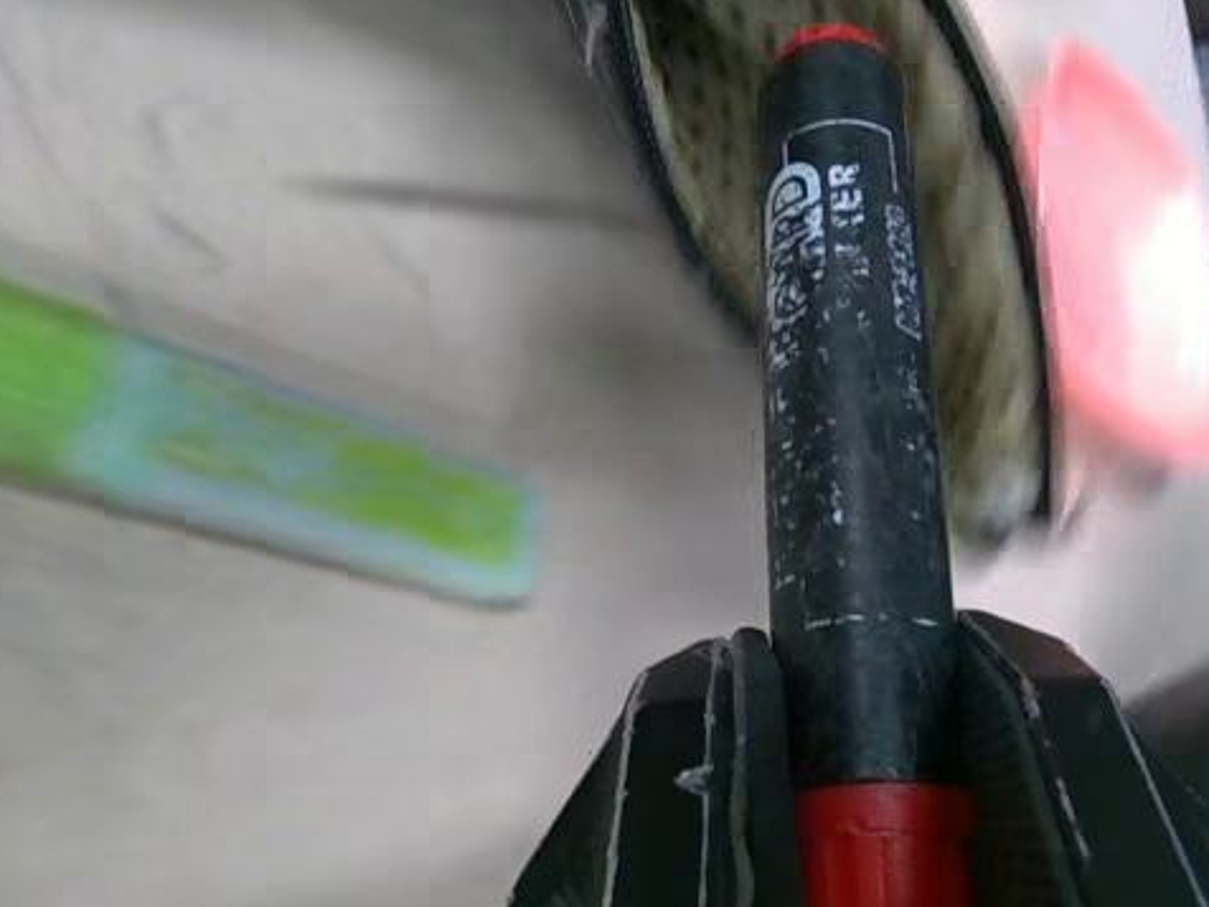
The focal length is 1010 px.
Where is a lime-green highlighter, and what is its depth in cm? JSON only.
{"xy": [74, 405], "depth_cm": 14.8}
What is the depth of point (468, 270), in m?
0.206
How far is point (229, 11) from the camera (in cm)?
17.9
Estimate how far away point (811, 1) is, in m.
0.156
